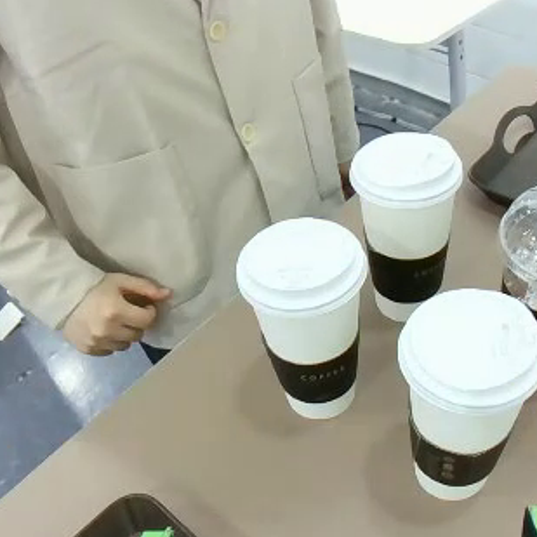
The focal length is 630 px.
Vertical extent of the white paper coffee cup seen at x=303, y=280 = 16.8 centimeters
